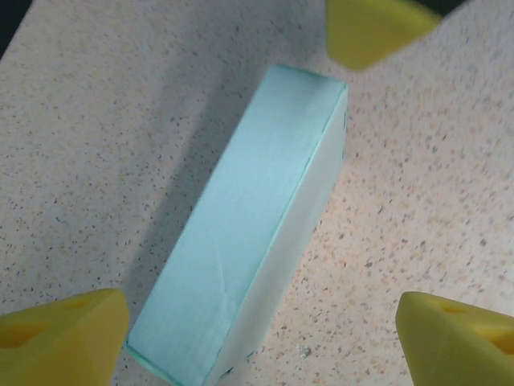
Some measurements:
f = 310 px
How far off is the box at (248,241) from the hand's fingertips?

Estimated at 46 mm.

